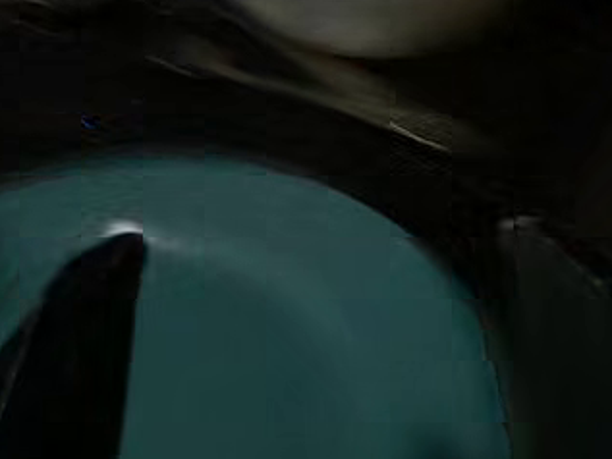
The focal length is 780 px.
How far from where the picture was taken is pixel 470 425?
0.609 feet

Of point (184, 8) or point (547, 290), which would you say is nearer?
point (547, 290)

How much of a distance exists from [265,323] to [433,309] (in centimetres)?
4.7

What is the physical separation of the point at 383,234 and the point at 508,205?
0.05 meters

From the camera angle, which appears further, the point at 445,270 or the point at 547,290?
the point at 445,270

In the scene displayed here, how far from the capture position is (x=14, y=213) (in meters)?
0.27

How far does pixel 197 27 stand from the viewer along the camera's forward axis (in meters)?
0.37

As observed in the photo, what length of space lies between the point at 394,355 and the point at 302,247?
0.164ft

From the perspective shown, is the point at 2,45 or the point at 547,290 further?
the point at 2,45

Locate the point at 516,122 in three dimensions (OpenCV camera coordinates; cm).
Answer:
(8.0, -4.2, 30.0)

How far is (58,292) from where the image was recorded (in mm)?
88

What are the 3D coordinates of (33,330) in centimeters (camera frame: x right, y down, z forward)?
(-2.8, 1.0, 8.1)

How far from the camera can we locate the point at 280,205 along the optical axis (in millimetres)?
256

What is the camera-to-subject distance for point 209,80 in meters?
0.34

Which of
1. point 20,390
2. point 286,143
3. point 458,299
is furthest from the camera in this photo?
point 286,143

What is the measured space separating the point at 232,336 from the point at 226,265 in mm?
28

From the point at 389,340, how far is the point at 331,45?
0.502 feet

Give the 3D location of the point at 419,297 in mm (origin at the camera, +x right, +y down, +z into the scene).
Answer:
(30, 18, 214)

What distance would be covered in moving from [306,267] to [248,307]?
0.02 metres

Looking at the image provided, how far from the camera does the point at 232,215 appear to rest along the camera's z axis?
25.6 cm

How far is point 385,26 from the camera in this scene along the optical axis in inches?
11.80

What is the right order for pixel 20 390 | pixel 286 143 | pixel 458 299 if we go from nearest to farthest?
1. pixel 20 390
2. pixel 458 299
3. pixel 286 143

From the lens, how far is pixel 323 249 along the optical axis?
0.24 meters
